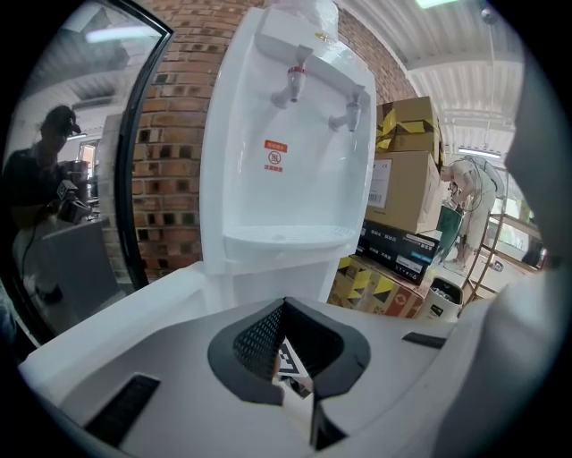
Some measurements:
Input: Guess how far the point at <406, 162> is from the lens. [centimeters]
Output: approx. 28 cm
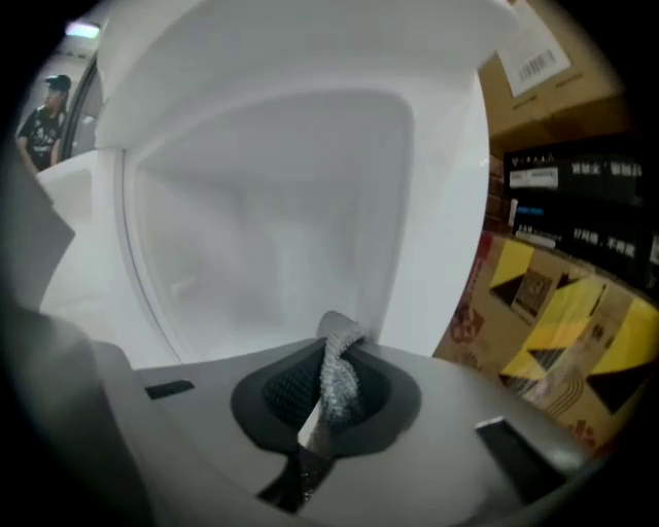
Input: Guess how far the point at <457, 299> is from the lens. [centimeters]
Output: approx. 8 cm
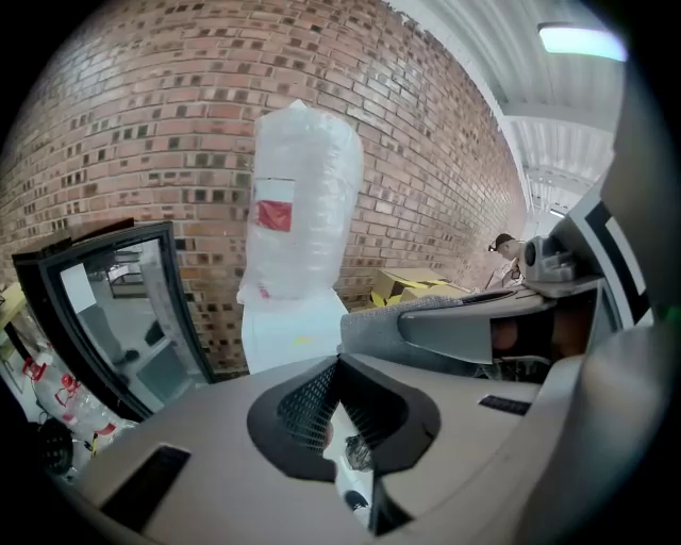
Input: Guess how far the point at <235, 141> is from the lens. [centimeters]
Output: approx. 36 cm
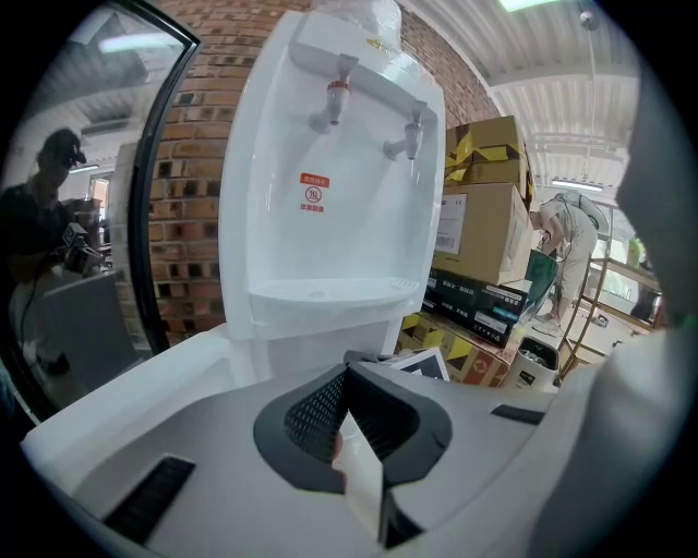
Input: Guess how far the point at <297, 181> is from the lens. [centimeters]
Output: approx. 16 cm
